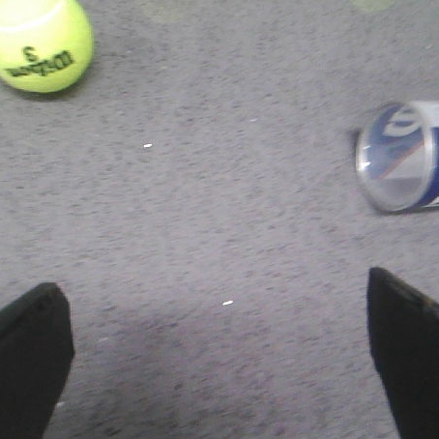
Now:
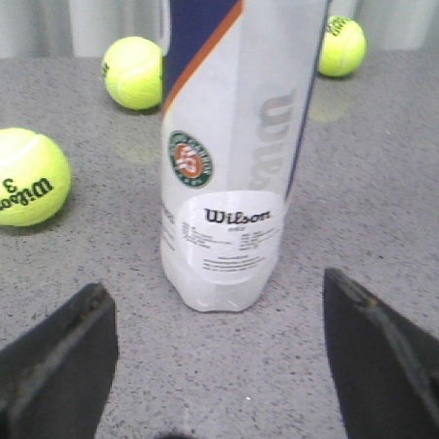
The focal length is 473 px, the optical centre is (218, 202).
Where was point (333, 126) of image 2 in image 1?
[378, 29]
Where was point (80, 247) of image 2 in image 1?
[93, 126]
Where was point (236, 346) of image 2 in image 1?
[228, 258]
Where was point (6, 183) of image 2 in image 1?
[26, 50]
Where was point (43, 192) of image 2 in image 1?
[63, 65]
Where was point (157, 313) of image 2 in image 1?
[160, 212]
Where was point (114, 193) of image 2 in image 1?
[133, 69]
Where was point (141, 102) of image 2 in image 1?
out of view
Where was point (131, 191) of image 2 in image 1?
[151, 70]
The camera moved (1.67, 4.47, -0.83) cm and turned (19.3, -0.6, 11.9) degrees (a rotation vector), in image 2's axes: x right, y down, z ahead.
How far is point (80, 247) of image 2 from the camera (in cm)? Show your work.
Match in image 1: (93, 126)
Lens distortion: small
Corrected for the turn = (93, 126) rotated by (-19.3, 0.6, -11.9) degrees = (100, 313)
Shift in y = 313 - 247 = 66 px
Pixels from centre = 313 - 202 = 111 px
Depth = (focal length × move down - pixels from centre × move ahead) / shift = (473 × 4.47 - 111 × (-0.83)) / 66 = (2114.31 - (-92.13)) / 66 = 2206.44 / 66 = 33.4 cm
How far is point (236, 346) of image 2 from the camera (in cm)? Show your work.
Match in image 1: (228, 258)
Lens distortion: small
Corrected for the turn = (228, 258) rotated by (-19.3, 0.6, -11.9) degrees = (265, 428)
Shift in y = 428 - 346 = 82 px
Pixels from centre = 428 - 202 = 226 px
Depth = (focal length × move down - pixels from centre × move ahead) / shift = (473 × 4.47 - 226 × (-0.83)) / 82 = (2114.31 - (-187.58)) / 82 = 2301.89 / 82 = 28.1 cm
